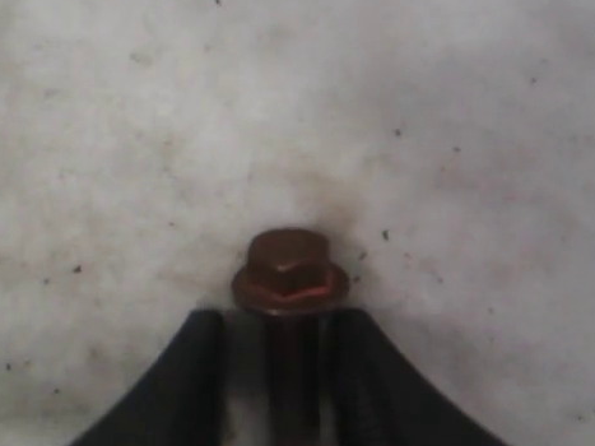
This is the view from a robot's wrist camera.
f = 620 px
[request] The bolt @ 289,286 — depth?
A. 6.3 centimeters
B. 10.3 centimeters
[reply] B
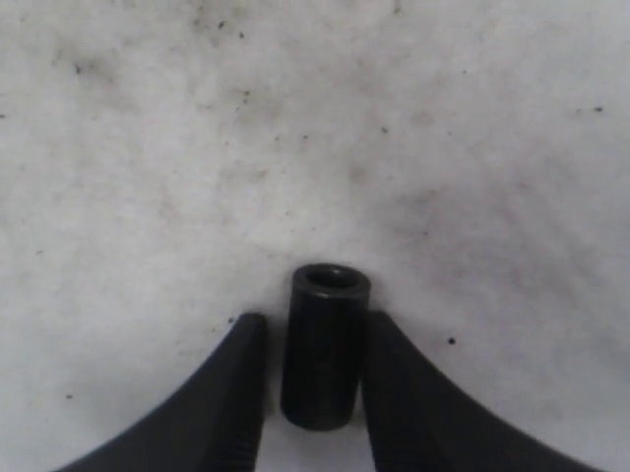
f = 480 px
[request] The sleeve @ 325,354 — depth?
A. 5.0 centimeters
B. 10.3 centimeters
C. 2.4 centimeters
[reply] B
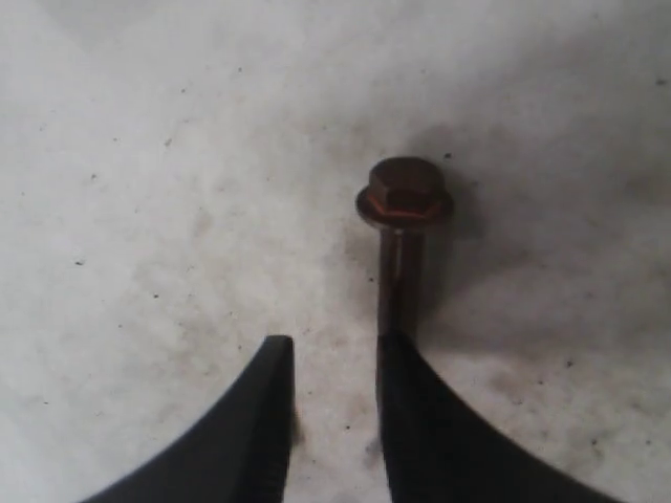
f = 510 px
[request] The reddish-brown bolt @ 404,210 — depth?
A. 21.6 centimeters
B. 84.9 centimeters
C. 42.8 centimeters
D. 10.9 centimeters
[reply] D
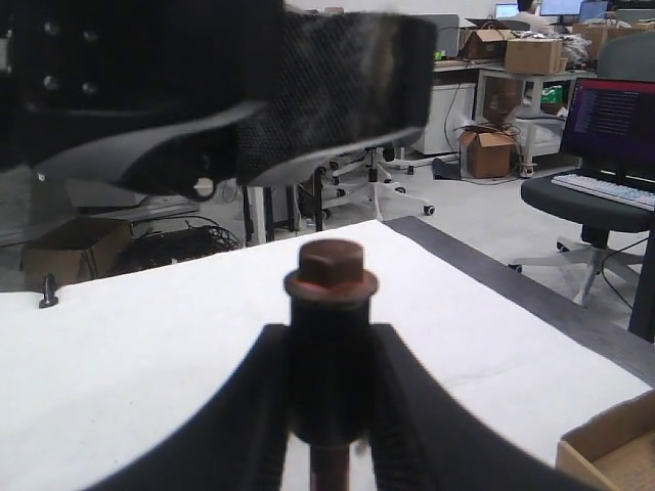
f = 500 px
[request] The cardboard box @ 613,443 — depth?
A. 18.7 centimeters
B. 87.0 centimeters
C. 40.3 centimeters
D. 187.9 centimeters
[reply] C
